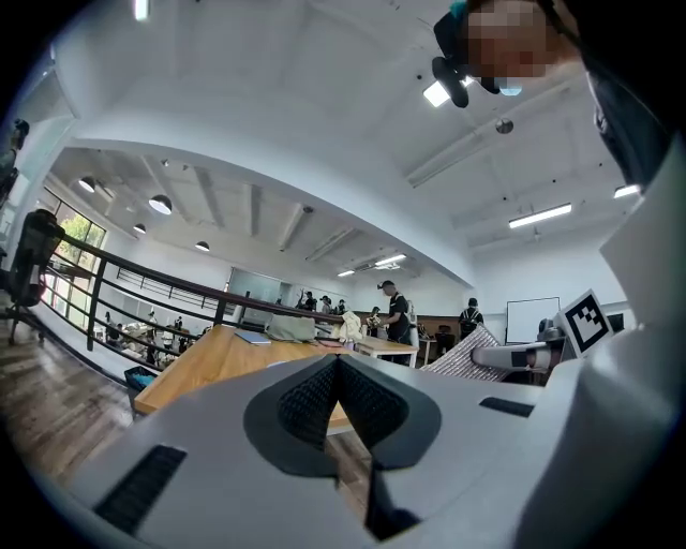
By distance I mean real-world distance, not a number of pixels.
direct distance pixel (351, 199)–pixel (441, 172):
1.70 m
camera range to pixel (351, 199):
1.81 m
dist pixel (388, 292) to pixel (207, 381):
2.67 m
